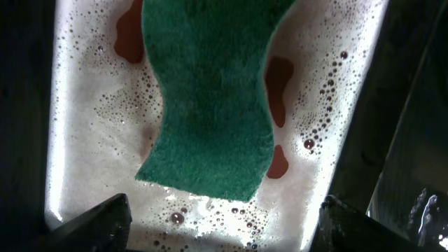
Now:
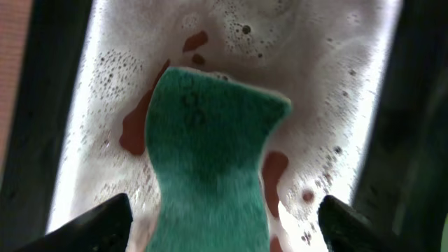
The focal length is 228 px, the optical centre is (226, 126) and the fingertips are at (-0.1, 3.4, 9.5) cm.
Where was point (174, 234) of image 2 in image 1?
[178, 136]
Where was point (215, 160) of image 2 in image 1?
[219, 52]
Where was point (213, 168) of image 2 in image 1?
[217, 61]
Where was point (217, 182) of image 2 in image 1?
[221, 77]
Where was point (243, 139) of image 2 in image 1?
[247, 31]
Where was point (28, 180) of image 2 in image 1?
[20, 79]
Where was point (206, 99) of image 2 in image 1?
out of view
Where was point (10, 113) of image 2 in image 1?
out of view
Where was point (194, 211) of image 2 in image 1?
[198, 108]
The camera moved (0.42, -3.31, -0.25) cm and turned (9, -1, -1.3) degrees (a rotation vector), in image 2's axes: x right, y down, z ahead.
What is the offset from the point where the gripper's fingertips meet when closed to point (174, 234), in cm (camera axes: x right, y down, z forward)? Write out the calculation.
In image 1: (178, 136)
Lens distortion: small
Without the rotation = (178, 136) rotated by (-9, 1, 1.3) degrees = (181, 171)
Disparity in y = 171 - 234 = -63 px
Pixels from centre = 171 - 126 = 45 px
Depth = (focal length · move down - pixels from centre · move ahead) / disparity = (228 · (-3.31) - 45 · (-0.25)) / (-63) = (-754.68 - (-11.25)) / (-63) = -743.43 / (-63) = 11.8 cm
Right of the camera = (x - centre x) · depth / focal length = (174 - 226) · 11.8 / 228 = -2.7 cm
Down from the camera = (y - centre y) · depth / focal length = (234 - 126) · 11.8 / 228 = 5.6 cm
From the fingertips = (right, down, depth) - fingertips = (-2.7, 5.6, 11.8) - (-0.1, 3.4, 9.5) = (-2.6, 2.2, 2.3) cm
Would the fingertips close on that exact spot? no
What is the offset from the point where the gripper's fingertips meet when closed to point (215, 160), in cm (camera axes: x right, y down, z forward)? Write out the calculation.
In image 1: (219, 52)
Lens distortion: small
Without the rotation = (219, 52) rotated by (-9, 1, 1.3) degrees = (224, 90)
Disparity in y = 90 - 160 = -70 px
Pixels from centre = 90 - 126 = -36 px
Depth = (focal length · move down - pixels from centre · move ahead) / disparity = (228 · (-3.31) - (-36) · (-0.25)) / (-70) = (-754.68 - 9) / (-70) = -763.68 / (-70) = 10.9 cm
Right of the camera = (x - centre x) · depth / focal length = (215 - 226) · 10.9 / 228 = -0.5 cm
Down from the camera = (y - centre y) · depth / focal length = (160 - 126) · 10.9 / 228 = 1.6 cm
From the fingertips = (right, down, depth) - fingertips = (-0.5, 1.6, 10.9) - (-0.1, 3.4, 9.5) = (-0.4, -1.8, 1.4) cm
Would the fingertips close on that exact spot? no
